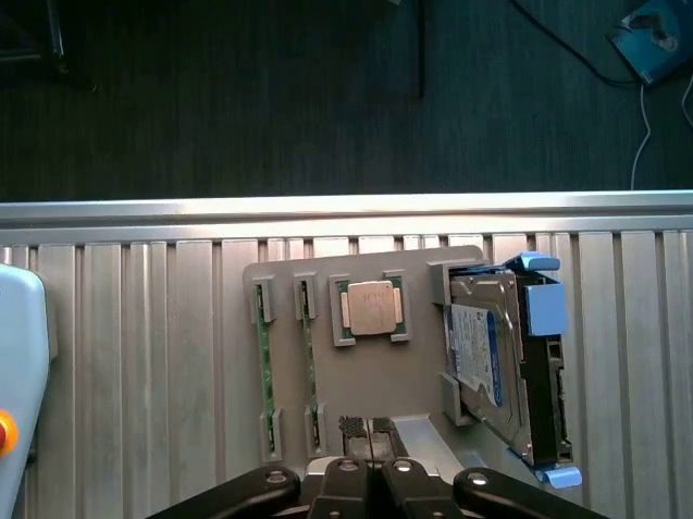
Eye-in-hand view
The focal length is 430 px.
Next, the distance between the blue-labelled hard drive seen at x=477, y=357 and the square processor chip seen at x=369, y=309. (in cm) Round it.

approximately 10 cm

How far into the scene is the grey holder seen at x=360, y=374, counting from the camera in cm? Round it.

approximately 36 cm

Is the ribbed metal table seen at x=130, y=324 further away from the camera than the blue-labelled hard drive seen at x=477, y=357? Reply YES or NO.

YES

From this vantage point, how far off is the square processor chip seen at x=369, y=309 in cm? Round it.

approximately 35 cm

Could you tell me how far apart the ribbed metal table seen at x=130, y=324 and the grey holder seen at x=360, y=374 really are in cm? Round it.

approximately 20 cm

